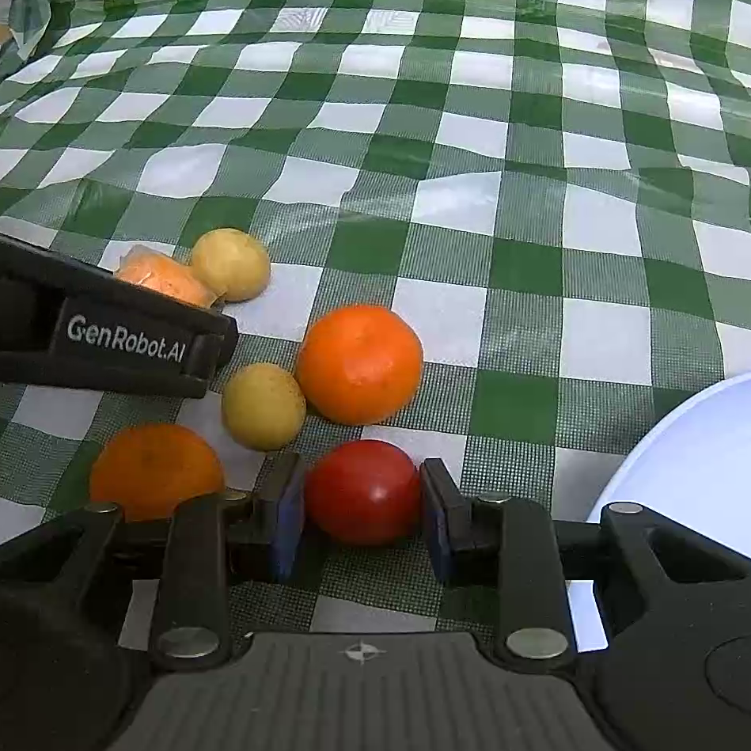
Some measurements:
Operator: What width must the gripper clear to close on the small yellow fruit at (265, 407)? A rough figure will do.
Robot: 1 inch
Operator: Of the red tomato at (366, 488) and the checked cloth at (635, 96), which is a longer way from the camera?
[A] the checked cloth [B] the red tomato
Robot: A
Operator: the depth at the small yellow fruit at (265, 407)?
[A] 4 inches [B] 7 inches [C] 1 inch [D] 2 inches
Robot: B
